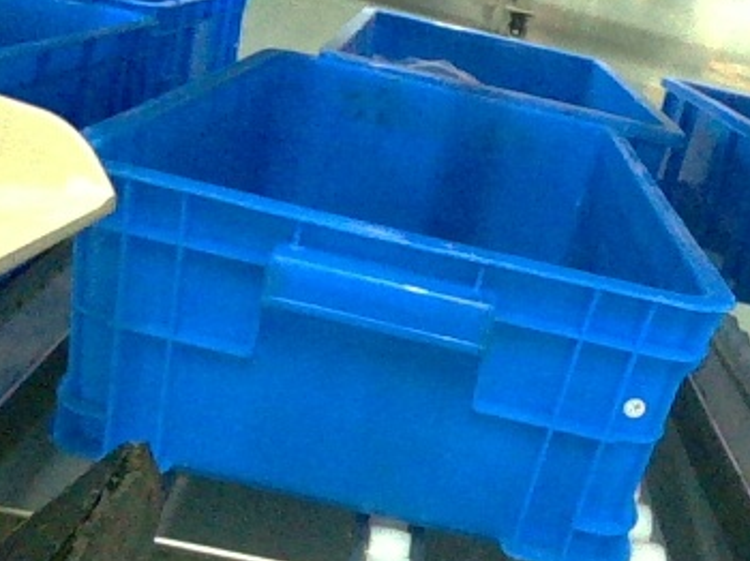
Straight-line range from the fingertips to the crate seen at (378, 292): 270 millimetres.
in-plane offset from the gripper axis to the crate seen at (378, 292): Left: 32 millimetres, down: 121 millimetres.
